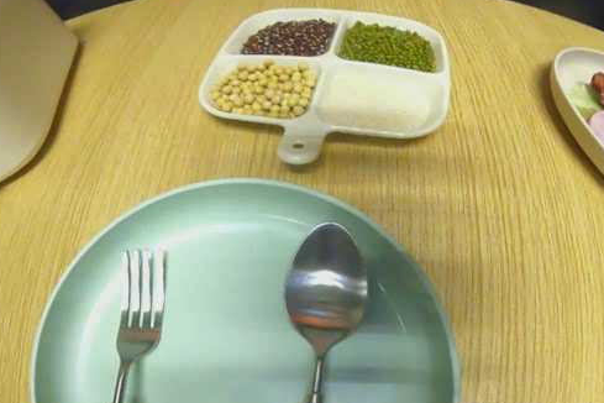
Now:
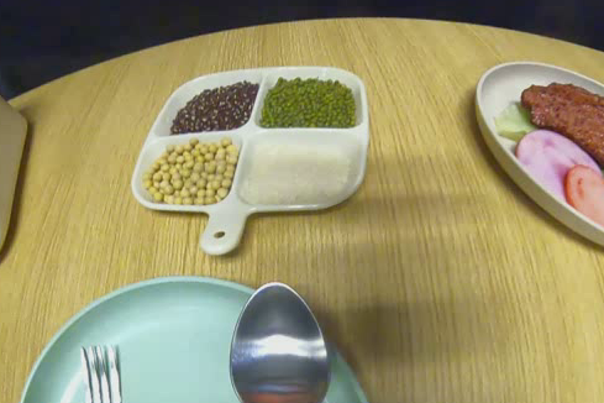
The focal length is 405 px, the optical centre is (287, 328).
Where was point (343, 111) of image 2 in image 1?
[424, 59]
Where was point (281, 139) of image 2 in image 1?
[361, 71]
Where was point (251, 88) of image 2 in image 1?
[327, 25]
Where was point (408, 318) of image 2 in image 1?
[478, 258]
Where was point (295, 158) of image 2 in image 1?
[376, 90]
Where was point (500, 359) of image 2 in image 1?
[562, 311]
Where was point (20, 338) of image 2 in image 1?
[48, 245]
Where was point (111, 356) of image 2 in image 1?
[158, 260]
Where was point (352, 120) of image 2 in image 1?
[433, 67]
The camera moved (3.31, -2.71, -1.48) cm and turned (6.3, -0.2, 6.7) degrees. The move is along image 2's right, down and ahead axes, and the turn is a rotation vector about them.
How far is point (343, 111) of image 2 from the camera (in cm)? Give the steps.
Match in image 1: (424, 59)
Lens distortion: too large to triangulate
Depth ≈ 25.0 cm
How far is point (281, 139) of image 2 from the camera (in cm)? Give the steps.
Match in image 1: (361, 71)
Lens distortion: too large to triangulate
Depth ≈ 25.0 cm
